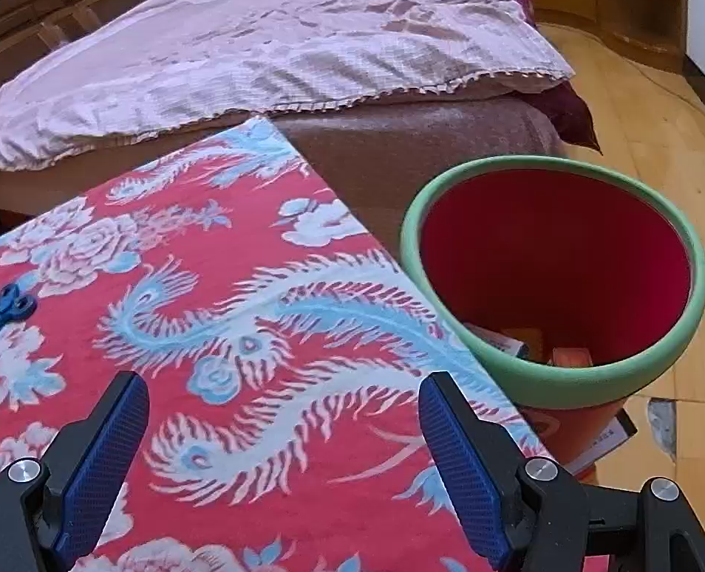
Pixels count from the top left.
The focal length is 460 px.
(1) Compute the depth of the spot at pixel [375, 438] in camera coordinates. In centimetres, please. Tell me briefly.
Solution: The spot at pixel [375, 438] appears at a camera distance of 21.8 cm.
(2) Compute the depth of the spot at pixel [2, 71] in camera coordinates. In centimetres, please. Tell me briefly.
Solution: The spot at pixel [2, 71] appears at a camera distance of 144.8 cm.
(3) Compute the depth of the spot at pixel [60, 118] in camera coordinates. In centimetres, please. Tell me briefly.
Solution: The spot at pixel [60, 118] appears at a camera distance of 104.4 cm.
